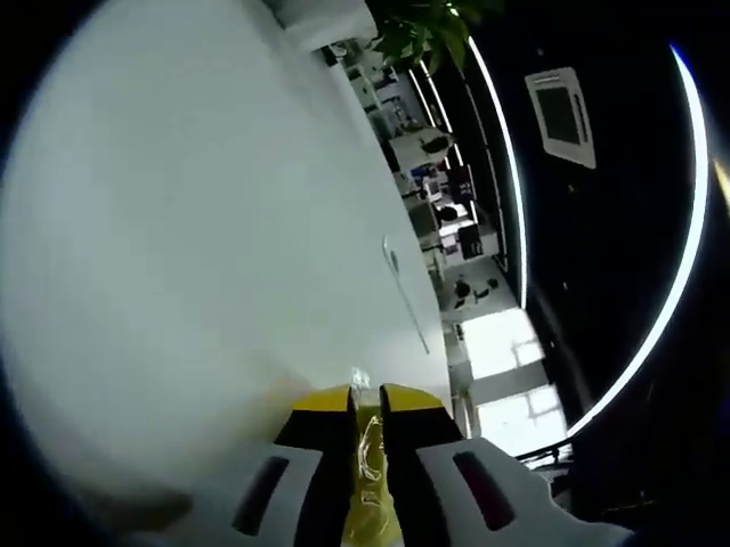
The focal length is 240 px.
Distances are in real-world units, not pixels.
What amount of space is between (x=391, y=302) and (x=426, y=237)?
7.991ft

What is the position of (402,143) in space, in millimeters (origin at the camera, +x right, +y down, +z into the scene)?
(353, -1408, 2323)

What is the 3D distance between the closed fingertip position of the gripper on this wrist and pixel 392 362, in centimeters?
17.4

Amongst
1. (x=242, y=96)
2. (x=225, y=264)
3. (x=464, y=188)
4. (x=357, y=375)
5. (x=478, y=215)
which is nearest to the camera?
(x=225, y=264)

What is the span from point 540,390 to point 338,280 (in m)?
5.422

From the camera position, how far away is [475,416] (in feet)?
12.505

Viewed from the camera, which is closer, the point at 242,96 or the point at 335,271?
the point at 242,96

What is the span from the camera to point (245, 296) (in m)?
0.105

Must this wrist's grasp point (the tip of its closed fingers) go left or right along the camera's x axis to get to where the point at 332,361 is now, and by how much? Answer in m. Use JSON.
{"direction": "left", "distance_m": 0.023}

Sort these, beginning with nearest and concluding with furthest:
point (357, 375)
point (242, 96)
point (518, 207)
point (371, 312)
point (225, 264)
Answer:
point (225, 264) < point (242, 96) < point (357, 375) < point (371, 312) < point (518, 207)

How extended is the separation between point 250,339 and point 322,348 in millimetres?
63

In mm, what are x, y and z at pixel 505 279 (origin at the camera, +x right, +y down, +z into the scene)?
(3750, 168, 5900)

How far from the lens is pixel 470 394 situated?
163.61 inches

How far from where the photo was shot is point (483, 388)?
423.9 centimetres

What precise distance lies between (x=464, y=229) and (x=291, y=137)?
12.159 ft

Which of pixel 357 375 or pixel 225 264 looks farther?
pixel 357 375

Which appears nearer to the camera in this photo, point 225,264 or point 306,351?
point 225,264

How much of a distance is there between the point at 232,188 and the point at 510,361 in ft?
18.571

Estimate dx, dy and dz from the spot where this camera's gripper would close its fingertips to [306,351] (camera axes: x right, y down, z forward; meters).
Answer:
(-0.035, -0.004, 0.012)

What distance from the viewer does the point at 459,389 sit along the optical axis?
4.114m

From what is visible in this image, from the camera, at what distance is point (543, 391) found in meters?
3.533

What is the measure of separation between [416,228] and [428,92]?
4.563m

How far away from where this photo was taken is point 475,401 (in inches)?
161.67

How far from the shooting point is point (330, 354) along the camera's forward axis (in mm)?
161

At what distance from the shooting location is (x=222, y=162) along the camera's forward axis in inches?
4.11

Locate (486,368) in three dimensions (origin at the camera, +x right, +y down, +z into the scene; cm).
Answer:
(253.9, 206.1, 451.7)

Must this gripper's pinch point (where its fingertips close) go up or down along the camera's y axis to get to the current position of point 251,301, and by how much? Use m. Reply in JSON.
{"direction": "up", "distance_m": 0.037}
